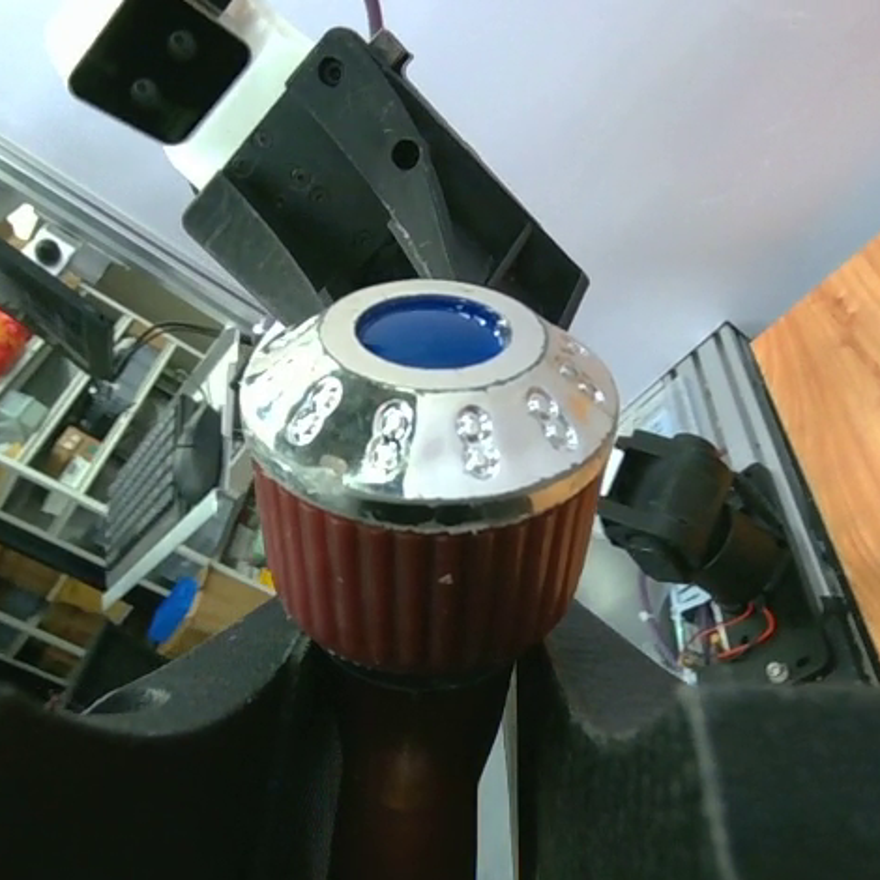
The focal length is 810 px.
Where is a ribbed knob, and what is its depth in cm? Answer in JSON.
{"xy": [429, 407], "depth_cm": 7.1}
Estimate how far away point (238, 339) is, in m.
0.81
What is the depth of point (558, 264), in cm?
23.4
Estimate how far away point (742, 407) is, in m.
0.72
